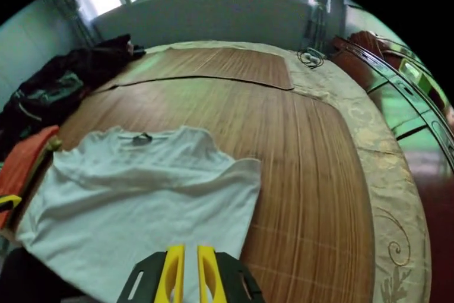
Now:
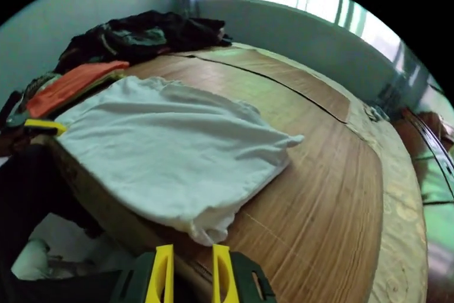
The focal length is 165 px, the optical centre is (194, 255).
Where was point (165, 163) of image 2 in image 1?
[149, 244]
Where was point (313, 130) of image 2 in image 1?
[267, 120]
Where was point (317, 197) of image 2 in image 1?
[299, 205]
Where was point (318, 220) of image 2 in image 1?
[308, 231]
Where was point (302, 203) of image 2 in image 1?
[288, 222]
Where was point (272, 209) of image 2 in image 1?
[263, 245]
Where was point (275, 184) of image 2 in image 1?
[256, 215]
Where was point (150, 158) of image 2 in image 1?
[133, 244]
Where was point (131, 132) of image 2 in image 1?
[100, 218]
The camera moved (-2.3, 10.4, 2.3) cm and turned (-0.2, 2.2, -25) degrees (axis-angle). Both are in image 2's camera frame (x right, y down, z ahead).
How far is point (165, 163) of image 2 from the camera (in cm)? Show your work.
Same point in image 1: (149, 244)
Lens distortion: too large to triangulate
Estimated depth ≈ 25.5 cm
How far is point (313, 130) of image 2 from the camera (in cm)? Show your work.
Same point in image 1: (267, 120)
Lens distortion: too large to triangulate
Estimated depth ≈ 30.8 cm
